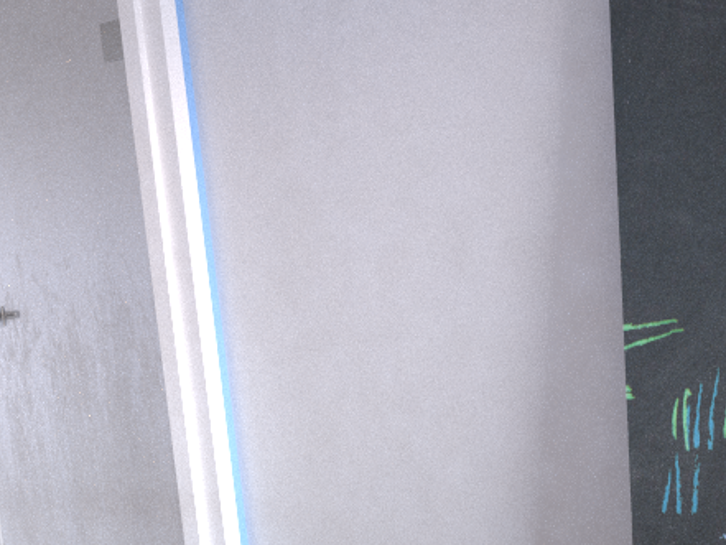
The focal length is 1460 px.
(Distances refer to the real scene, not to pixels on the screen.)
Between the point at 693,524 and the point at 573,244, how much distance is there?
0.67 m

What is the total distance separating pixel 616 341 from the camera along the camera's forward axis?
10.2ft

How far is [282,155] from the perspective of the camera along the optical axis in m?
3.70

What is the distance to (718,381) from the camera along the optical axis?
111 inches

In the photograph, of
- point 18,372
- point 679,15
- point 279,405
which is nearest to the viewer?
point 679,15

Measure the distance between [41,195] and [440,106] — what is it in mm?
1320

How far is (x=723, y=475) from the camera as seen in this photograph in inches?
110

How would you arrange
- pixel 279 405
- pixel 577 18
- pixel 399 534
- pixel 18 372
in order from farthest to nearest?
pixel 18 372, pixel 279 405, pixel 399 534, pixel 577 18

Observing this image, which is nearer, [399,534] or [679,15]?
[679,15]

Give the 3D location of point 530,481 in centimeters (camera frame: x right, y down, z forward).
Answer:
(38, 47, 329)

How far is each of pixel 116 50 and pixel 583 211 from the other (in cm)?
142

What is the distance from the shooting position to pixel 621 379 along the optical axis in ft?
10.2

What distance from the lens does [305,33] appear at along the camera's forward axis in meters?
3.62

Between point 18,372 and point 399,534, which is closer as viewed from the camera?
point 399,534

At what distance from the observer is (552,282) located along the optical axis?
127 inches

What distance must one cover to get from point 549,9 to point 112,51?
128 centimetres

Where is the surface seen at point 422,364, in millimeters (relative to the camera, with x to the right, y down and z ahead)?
(140, 219, 3461)

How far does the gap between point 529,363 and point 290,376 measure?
28.8 inches

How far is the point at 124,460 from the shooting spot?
4.01 m

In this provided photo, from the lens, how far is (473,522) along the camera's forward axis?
3.40 meters

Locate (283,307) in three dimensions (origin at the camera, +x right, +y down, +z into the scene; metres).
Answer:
(-0.20, 0.09, 3.74)

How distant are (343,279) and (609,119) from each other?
0.82 meters
